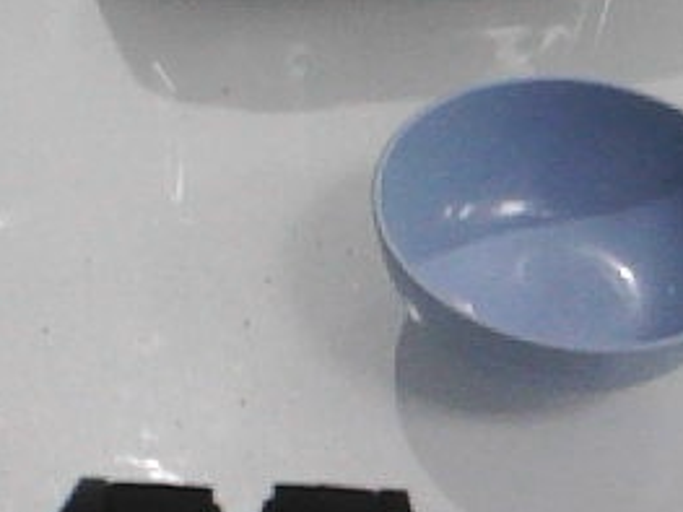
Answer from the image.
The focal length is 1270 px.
Need depth of point (110,102) from the camera.
[A] 159 cm
[B] 56 cm
[C] 94 cm
[D] 270 cm
Answer: [B]
Is the camera more than 30 cm away from point (66,84)?
[A] Yes
[B] No
Answer: [A]
Say whether point (105,393) is located less than 20 cm from the camera that shot this.
[A] Yes
[B] No
Answer: [B]
